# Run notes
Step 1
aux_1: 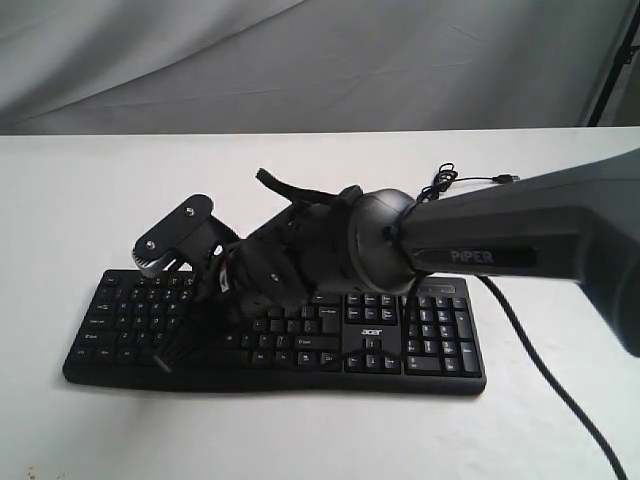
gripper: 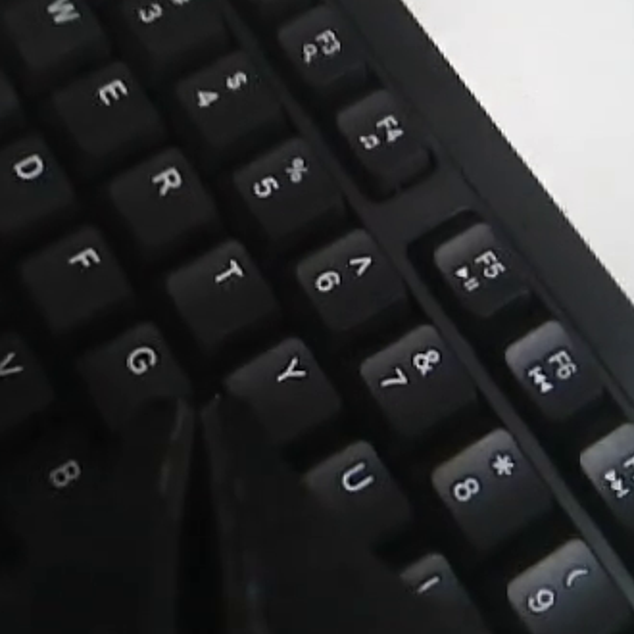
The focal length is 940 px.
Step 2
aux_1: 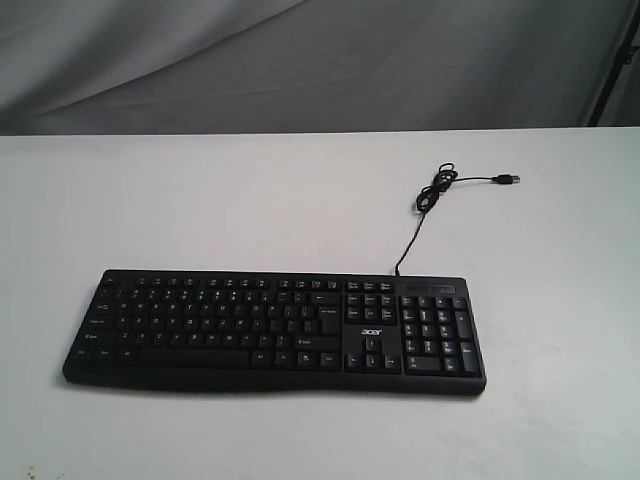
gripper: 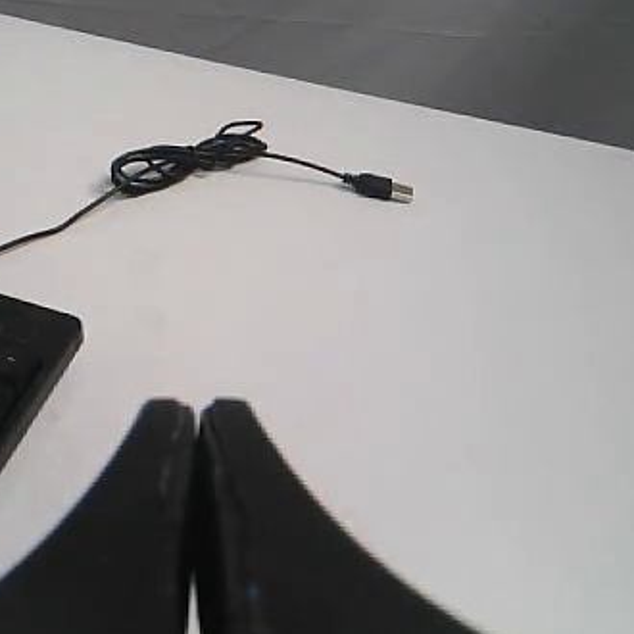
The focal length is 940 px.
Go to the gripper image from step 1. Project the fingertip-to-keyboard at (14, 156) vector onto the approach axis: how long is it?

52 mm

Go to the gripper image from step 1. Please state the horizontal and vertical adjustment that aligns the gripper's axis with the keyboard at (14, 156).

left 29 mm, up 34 mm

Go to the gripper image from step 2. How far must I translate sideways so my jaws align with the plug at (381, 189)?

right 114 mm

